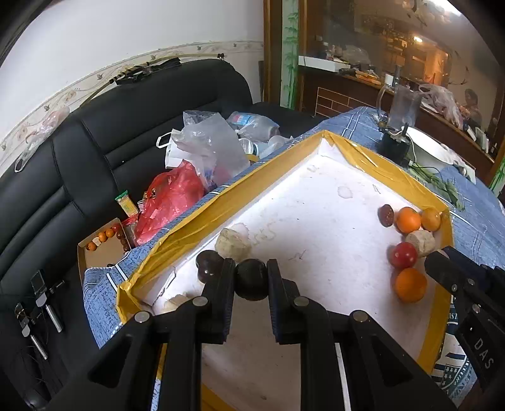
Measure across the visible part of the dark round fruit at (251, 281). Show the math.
Actual size: about 2.6 cm
Endpoints: (251, 258), (251, 301)
Size in the image = 301 - 258 = 43 px
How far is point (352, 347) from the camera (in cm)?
5.4
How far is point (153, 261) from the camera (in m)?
0.121
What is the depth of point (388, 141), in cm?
27.0
